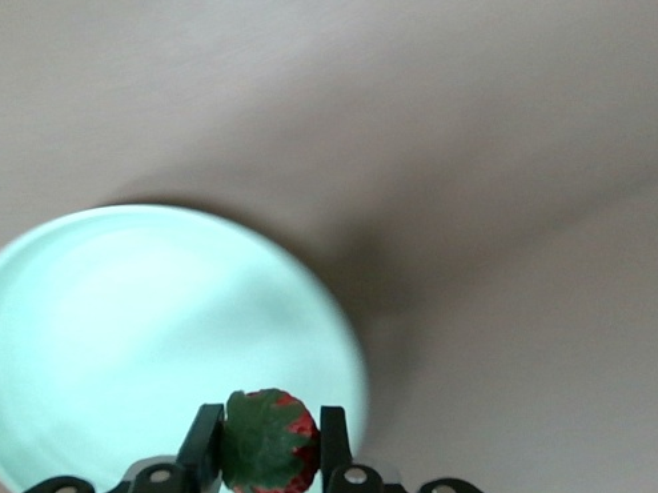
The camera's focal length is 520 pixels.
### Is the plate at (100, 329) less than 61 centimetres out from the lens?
yes

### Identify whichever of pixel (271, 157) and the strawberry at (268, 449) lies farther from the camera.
pixel (271, 157)

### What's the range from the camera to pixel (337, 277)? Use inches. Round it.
10 inches

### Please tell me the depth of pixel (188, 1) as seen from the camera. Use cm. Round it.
22 centimetres

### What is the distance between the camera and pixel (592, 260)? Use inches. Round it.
10 inches

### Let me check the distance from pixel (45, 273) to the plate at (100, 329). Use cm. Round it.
4 centimetres

